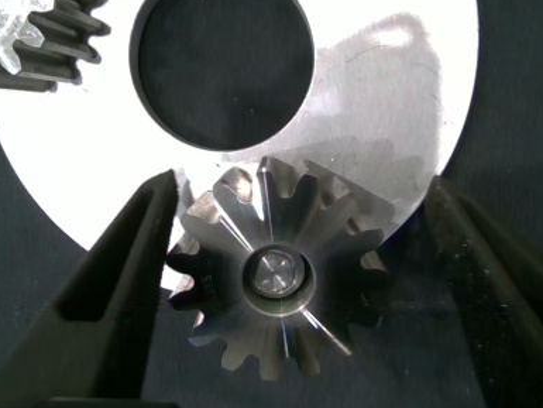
The vector from the spot at 349,64 to the round plate seen at 405,75 has a length of 0.016 m.
From where the picture was taken, the round plate seen at 405,75 is about 0.125 m away.
Of the spot at 301,233 and the spot at 349,64, the camera is farther from the spot at 349,64.
The spot at 268,352 has a depth from the camera of 0.107 m.
Relative to the camera, the spot at 244,407 is deeper than the spot at 200,133 by 0.021 m.
The camera sees the larger gear seen at 275,276 at a depth of 0.105 m.
